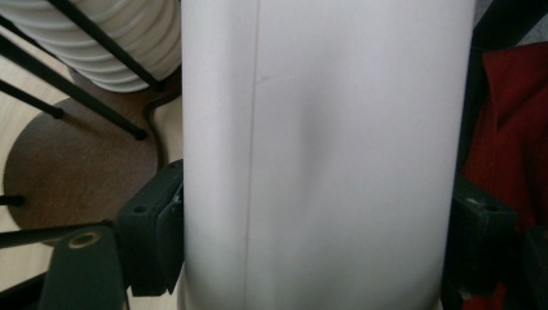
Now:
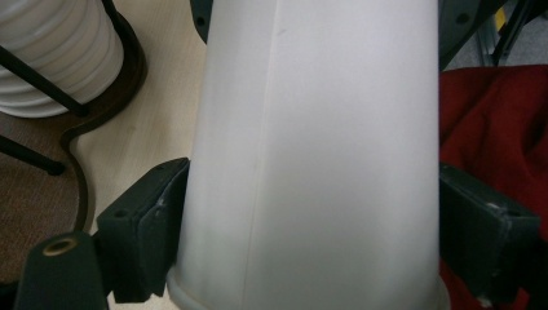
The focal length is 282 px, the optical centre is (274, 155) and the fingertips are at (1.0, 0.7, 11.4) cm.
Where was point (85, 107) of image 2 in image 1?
[162, 84]
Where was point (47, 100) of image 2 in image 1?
[134, 77]
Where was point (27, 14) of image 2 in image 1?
[126, 9]
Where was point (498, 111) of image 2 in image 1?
out of view
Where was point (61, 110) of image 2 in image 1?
[143, 86]
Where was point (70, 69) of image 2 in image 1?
[151, 52]
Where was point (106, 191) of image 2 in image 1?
[177, 155]
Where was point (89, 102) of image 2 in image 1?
[164, 79]
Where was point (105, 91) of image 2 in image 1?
[175, 70]
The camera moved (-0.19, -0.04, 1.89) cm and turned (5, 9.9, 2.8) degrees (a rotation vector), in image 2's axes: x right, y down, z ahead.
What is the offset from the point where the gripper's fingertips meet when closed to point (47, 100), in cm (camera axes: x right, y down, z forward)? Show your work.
In image 1: (134, 77)
Lens distortion: small, but the point shifts too little to triangulate reliably
Depth ≈ 15.5 cm
Right of the camera ≈ -12.7 cm
Down from the camera ≈ -3.1 cm
From the fingertips = (right, down, depth) − fingertips = (-12.7, -3.1, 15.5) − (1.0, 0.7, 11.4) = (-13.7, -3.8, 4.1) cm
Between the fingers? no
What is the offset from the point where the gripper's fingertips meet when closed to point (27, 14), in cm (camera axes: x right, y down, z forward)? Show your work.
In image 1: (126, 9)
Lens distortion: small
Without the rotation = (126, 9) rotated by (-5, -9.9, -2.8) degrees = (58, 33)
Disparity in x = 58 − 27 = 31 px
Pixels from centre = 58 − 274 = -216 px
Depth = (focal length × move right − pixels from centre × move ahead) ÷ disparity = (282 × (-0.19) − (-216) × 1.89) ÷ 31 = (-53.58 − (-408.24)) ÷ 31 = 354.66 ÷ 31 = 11.4 cm
Right of the camera = (x − centre x) × depth ÷ focal length = (27 − 274) × 11.4 ÷ 282 = -10.0 cm
Down from the camera = (y − centre y) × depth ÷ focal length = (14 − 155) × 11.4 ÷ 282 = -5.7 cm
From the fingertips = (right, down, depth) − fingertips = (-10.0, -5.7, 11.4) − (1.0, 0.7, 11.4) = (-11.0, -6.4, 0.0) cm
Between the fingers? no
